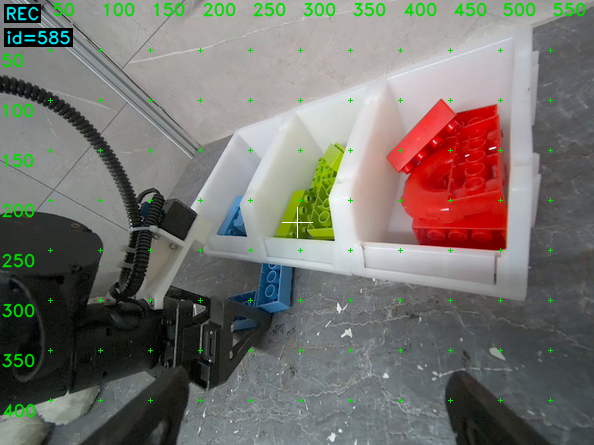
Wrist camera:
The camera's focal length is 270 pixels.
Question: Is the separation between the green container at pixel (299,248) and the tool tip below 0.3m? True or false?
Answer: true

